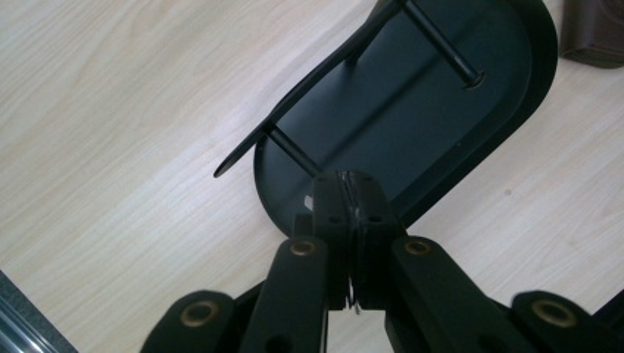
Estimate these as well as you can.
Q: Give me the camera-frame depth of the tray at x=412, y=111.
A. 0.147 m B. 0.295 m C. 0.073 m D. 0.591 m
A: B. 0.295 m
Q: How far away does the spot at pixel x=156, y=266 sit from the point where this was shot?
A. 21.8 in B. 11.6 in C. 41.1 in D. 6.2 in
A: B. 11.6 in
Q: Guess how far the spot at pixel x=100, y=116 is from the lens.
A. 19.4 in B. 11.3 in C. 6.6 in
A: B. 11.3 in
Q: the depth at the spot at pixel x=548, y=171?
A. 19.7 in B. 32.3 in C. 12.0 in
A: C. 12.0 in
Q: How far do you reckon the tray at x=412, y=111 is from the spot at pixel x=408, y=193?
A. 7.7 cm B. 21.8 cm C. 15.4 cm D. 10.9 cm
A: A. 7.7 cm
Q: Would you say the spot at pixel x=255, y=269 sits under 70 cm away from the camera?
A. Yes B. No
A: A. Yes
